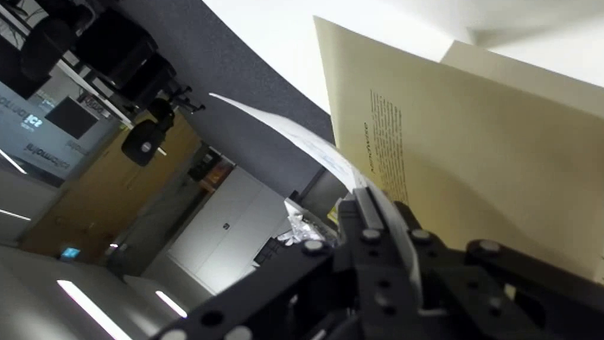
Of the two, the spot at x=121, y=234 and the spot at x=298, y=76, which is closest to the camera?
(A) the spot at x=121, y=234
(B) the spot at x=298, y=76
B

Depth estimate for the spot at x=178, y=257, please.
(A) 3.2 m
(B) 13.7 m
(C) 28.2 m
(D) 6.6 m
D

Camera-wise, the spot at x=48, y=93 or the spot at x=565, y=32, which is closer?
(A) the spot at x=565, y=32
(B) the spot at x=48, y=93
A

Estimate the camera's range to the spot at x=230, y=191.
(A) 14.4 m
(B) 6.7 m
B

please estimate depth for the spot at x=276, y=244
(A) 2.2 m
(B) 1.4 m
A

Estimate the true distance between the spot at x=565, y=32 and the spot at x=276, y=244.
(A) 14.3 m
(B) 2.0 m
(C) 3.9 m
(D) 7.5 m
B

